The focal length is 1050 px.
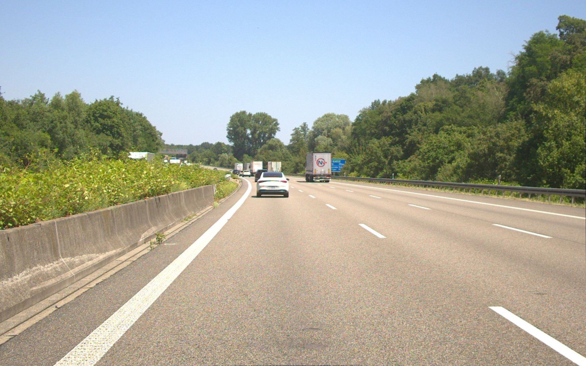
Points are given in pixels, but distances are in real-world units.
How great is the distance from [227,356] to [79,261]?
6214mm

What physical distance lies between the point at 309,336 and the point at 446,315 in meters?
1.95

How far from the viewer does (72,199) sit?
49.4ft

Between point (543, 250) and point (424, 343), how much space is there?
11.2 m

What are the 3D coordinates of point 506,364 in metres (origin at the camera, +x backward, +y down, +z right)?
(-8.28, 1.46, 1.71)

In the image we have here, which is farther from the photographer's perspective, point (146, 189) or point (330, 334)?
point (146, 189)

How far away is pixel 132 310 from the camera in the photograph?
11409 millimetres

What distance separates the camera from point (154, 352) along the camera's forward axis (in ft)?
28.9

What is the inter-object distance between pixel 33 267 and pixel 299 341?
13.3 feet

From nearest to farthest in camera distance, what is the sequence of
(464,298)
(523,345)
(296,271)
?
(523,345), (464,298), (296,271)

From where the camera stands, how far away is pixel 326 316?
11.0 meters

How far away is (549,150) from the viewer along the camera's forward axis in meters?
64.2

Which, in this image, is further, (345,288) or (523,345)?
(345,288)

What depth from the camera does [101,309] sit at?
11561 mm

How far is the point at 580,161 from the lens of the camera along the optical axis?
6415 centimetres

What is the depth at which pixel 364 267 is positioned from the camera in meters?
16.4

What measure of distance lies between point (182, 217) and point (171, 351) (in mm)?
19993

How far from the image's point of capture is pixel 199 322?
10.6 metres

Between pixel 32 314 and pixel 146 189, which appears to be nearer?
pixel 32 314

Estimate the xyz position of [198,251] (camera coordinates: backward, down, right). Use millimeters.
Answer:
(-19664, 1346, -1736)

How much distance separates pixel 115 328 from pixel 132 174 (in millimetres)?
12566

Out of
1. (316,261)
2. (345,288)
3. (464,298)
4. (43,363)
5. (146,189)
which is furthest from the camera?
(146,189)

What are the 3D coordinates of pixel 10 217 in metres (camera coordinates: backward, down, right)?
(-10.49, 0.38, -2.82)
